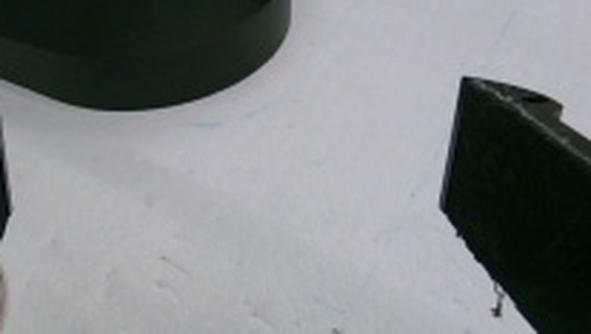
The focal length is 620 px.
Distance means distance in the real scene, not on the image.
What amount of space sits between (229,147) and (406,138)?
0.071 meters

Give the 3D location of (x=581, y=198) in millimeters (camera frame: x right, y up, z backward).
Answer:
(34, -4, -84)

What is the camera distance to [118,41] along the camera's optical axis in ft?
1.008

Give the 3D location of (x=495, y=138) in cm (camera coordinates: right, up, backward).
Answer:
(2.9, 0.4, -10.1)

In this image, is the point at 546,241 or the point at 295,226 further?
the point at 295,226

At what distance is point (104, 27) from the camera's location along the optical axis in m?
0.316

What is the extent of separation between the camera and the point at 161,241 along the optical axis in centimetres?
22.1

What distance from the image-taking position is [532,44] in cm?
31.0

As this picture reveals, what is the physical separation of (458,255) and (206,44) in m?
0.127

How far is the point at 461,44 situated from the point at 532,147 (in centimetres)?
22.8

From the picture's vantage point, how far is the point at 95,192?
236mm

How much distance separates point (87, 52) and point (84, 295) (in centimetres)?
14.4

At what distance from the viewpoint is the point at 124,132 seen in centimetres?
26.1

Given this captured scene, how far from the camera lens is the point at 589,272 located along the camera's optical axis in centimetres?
8.3

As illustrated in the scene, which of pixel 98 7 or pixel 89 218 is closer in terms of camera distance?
pixel 89 218

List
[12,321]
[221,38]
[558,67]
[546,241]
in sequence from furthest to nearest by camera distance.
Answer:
[558,67] → [221,38] → [12,321] → [546,241]

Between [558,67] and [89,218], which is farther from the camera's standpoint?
[558,67]

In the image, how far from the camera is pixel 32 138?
0.257m

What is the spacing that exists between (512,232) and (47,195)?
0.616ft

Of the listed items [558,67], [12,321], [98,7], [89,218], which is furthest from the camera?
[98,7]

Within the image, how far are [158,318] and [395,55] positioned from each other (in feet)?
0.561

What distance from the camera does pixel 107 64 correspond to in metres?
0.252

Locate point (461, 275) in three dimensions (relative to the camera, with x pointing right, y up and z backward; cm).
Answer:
(5.2, -3.5, -21.7)
